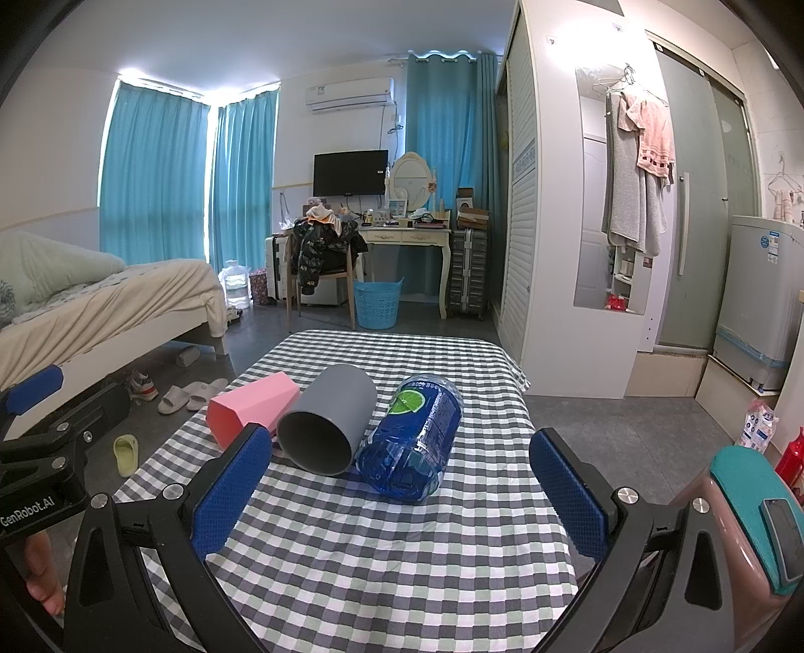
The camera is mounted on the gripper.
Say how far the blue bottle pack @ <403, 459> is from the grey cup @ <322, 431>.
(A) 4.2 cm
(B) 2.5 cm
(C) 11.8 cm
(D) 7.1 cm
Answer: C
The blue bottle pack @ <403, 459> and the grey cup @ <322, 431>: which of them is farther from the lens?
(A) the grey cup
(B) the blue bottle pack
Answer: A
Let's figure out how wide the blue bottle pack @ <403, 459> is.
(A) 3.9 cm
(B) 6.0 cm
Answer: B
